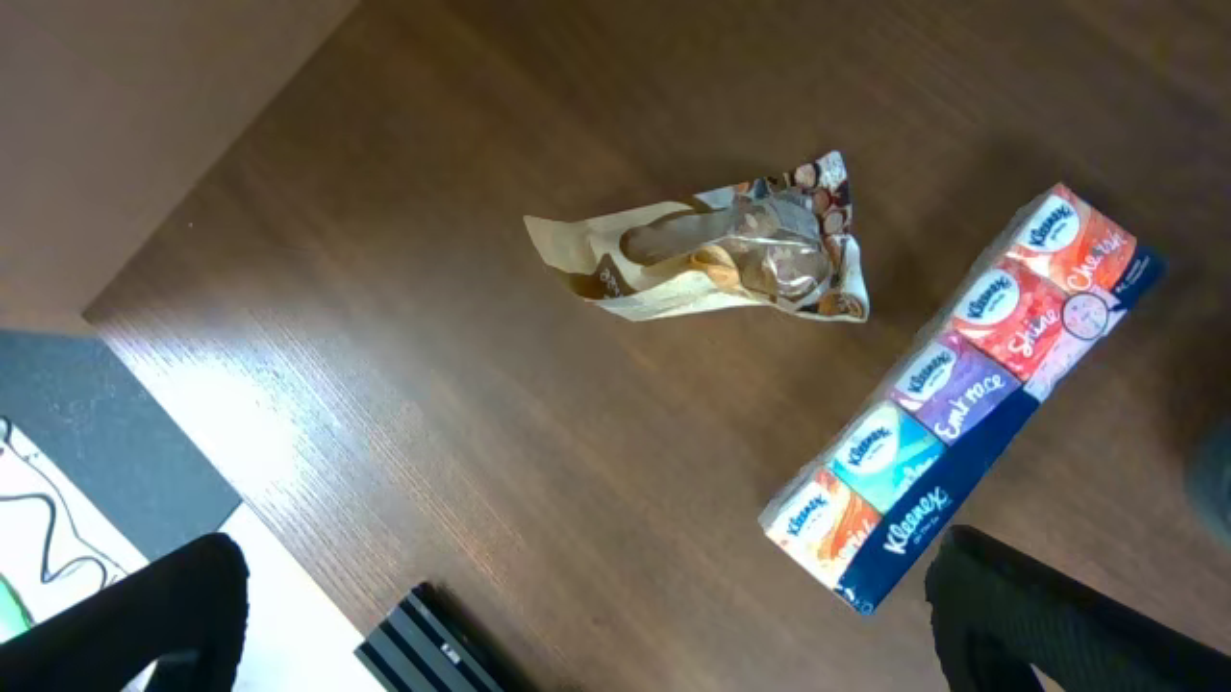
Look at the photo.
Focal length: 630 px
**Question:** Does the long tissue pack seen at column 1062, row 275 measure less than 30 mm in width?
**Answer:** Nope

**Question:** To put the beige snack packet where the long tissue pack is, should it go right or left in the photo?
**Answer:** Right

